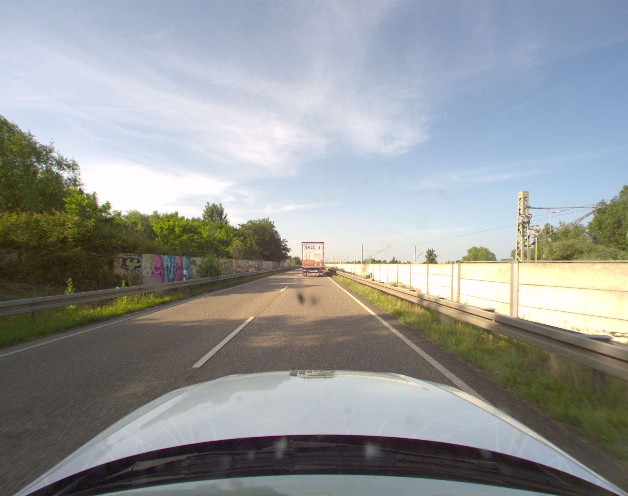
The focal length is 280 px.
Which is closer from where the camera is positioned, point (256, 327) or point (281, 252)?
point (256, 327)

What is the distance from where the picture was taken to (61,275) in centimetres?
1188

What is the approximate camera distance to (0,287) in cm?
925

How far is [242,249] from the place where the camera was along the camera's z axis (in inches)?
1438

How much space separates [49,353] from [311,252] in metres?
27.6

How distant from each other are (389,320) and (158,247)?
14.7 metres

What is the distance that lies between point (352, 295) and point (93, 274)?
12.0m

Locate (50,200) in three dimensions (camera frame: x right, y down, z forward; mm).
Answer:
(-15918, -2839, 16865)

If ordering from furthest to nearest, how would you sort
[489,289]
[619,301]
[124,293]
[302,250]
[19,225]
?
[302,250]
[489,289]
[19,225]
[619,301]
[124,293]

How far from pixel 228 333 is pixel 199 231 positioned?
17.4 meters

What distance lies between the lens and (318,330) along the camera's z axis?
6.37 m

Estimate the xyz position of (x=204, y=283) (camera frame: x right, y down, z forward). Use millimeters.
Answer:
(-7001, 2234, 17672)

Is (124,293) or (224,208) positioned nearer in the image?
(124,293)

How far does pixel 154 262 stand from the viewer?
1543 cm

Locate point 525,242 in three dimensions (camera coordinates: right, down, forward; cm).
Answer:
(1163, -26, 1586)

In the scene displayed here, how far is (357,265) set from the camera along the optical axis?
64.4 metres

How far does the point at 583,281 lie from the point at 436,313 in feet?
27.4

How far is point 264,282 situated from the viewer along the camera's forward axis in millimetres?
24240

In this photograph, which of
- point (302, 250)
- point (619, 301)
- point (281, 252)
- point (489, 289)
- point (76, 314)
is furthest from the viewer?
point (281, 252)

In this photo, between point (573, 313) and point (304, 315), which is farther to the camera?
point (573, 313)

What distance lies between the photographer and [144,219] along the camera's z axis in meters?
31.6

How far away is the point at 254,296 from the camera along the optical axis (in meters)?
13.4

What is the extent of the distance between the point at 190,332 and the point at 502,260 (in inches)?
611
